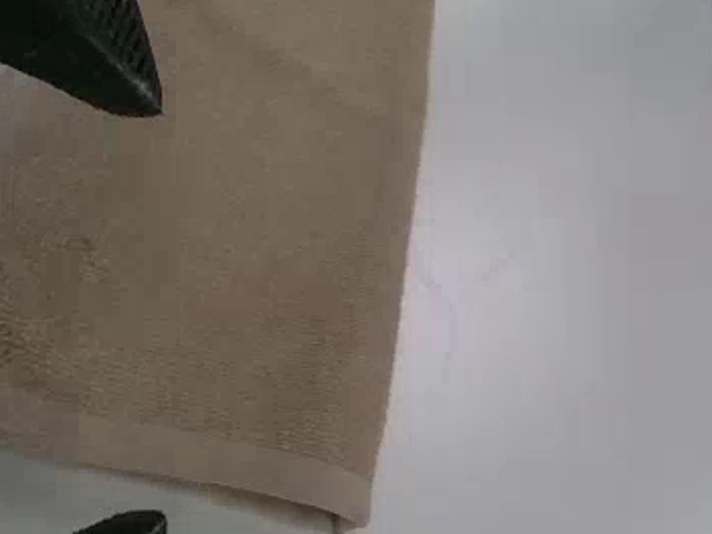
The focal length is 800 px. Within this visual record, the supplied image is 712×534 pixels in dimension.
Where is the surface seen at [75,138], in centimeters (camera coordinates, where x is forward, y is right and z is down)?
(28.4, -9.2, -4.2)

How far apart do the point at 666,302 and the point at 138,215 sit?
357 millimetres

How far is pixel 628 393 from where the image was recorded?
17.08 inches

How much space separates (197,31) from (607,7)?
437mm

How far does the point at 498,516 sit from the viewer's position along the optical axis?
0.333m

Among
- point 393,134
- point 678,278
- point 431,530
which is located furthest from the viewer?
point 678,278

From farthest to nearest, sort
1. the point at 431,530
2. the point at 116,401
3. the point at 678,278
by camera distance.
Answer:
the point at 678,278 > the point at 431,530 > the point at 116,401

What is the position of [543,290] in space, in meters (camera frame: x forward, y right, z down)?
(0.426, 0.102, 0.013)

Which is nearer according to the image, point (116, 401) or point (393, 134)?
point (116, 401)

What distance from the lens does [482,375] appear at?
36.7 cm

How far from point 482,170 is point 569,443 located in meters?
0.156

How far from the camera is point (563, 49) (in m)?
0.568

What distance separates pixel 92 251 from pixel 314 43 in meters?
0.158

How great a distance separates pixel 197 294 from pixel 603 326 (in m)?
0.257

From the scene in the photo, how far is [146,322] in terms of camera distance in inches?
10.55

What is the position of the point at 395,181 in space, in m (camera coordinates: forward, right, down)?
(0.362, 0.018, -0.038)

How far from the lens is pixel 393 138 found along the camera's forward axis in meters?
0.375

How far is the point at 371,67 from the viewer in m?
0.391

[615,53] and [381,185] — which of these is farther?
[615,53]

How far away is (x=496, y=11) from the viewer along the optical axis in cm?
53.0

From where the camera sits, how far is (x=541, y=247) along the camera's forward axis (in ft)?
1.452

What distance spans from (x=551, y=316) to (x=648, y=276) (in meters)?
0.123

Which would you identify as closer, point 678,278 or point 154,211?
point 154,211
